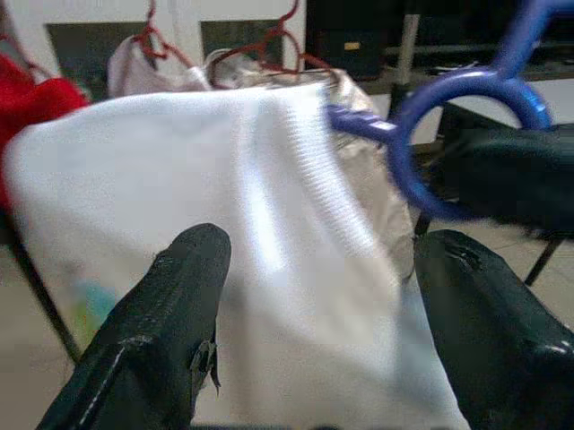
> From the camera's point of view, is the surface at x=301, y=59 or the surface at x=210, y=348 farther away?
surface at x=301, y=59
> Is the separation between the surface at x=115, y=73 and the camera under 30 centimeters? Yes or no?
No
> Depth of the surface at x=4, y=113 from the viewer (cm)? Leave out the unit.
47.4
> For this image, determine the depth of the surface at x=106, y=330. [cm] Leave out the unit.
6.2
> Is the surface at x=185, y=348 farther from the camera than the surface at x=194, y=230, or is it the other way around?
surface at x=194, y=230
